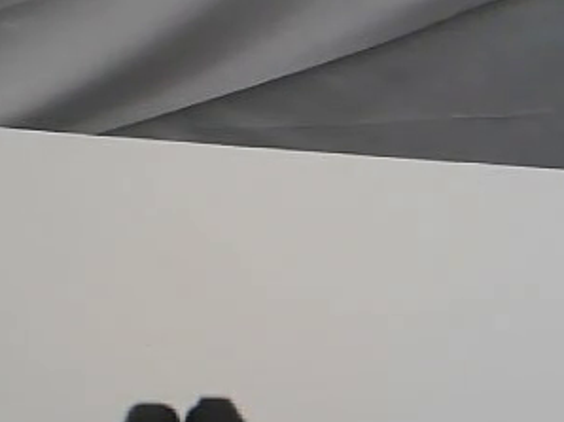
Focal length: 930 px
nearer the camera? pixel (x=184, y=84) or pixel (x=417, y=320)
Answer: Pixel (x=417, y=320) is closest.
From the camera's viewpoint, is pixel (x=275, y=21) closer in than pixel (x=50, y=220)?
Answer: no
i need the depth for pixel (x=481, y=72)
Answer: That's 119.3 centimeters.
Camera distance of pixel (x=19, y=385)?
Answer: Estimated at 43.4 centimeters.
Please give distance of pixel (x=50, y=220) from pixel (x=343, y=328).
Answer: Best guess: 21.2 centimeters.
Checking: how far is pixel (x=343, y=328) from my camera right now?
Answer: Maybe 49.5 centimeters.
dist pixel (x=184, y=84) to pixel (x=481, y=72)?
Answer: roughly 36.6 centimeters
